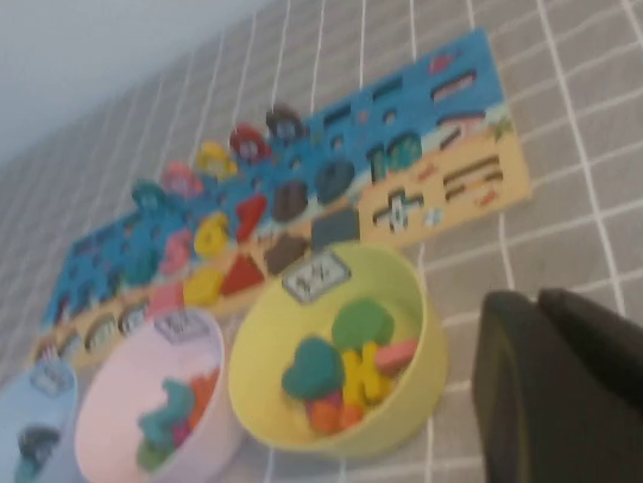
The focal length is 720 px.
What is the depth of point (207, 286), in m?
0.520
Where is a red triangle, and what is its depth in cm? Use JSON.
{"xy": [243, 275], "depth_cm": 50.3}
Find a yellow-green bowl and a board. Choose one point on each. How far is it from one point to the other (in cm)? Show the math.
Yellow-green bowl: at (290, 311), depth ≈ 42.0 cm
Board: at (414, 156), depth ≈ 47.2 cm
Offset in the image plane ≈ 12.6 cm
Depth offset = 47.2 - 42.0 = 5.2 cm
Distance = √(offset in the image plane² + depth offset²) = √(12.6² + 5.2²) = 13.6 cm
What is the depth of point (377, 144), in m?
0.504
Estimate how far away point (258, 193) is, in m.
0.564
